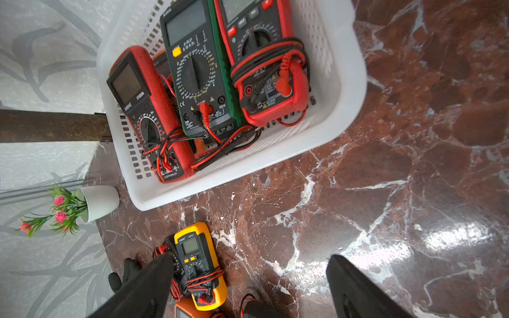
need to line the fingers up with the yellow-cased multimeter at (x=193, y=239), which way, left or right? left
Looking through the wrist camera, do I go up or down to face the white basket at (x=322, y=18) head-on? up
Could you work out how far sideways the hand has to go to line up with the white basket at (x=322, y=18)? right: 4.9 centimeters
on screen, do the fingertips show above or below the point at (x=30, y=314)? above
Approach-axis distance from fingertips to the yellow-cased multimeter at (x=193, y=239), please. around 18.0 centimeters
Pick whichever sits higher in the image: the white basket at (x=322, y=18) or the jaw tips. the white basket at (x=322, y=18)
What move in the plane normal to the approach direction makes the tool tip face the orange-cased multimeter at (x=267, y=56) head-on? right: 1.7 centimeters, up: 9.4 centimeters
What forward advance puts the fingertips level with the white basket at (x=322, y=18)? around 8.6 centimeters
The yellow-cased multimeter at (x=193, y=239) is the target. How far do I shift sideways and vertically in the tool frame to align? left: 10.7 centimeters, down: 19.3 centimeters
